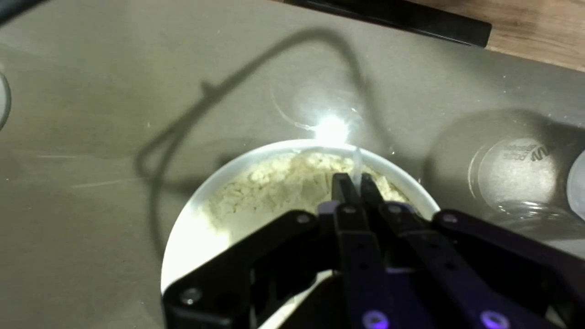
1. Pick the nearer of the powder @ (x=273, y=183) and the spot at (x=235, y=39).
the powder @ (x=273, y=183)
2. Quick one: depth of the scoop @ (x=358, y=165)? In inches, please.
7.1 inches
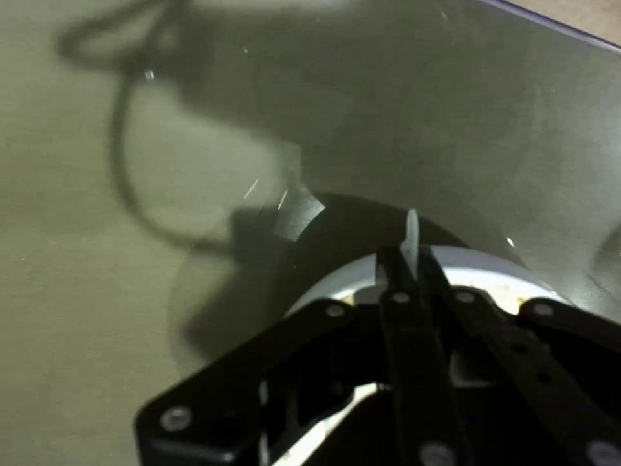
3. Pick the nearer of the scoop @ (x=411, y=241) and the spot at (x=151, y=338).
the scoop @ (x=411, y=241)
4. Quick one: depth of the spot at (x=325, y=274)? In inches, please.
9.9 inches
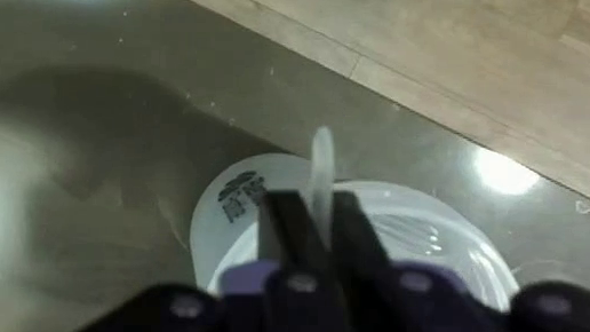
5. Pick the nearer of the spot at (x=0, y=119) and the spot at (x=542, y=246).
the spot at (x=0, y=119)
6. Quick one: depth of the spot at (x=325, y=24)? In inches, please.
51.3 inches
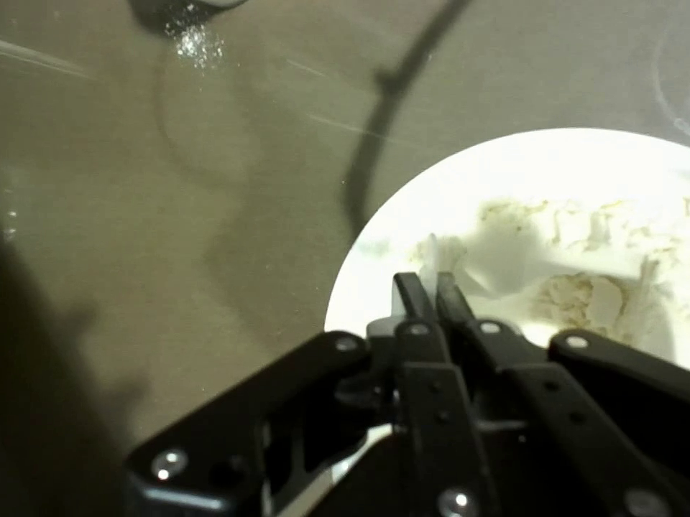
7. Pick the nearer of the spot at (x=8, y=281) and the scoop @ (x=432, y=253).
the scoop @ (x=432, y=253)
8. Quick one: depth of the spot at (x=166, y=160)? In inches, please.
13.7 inches
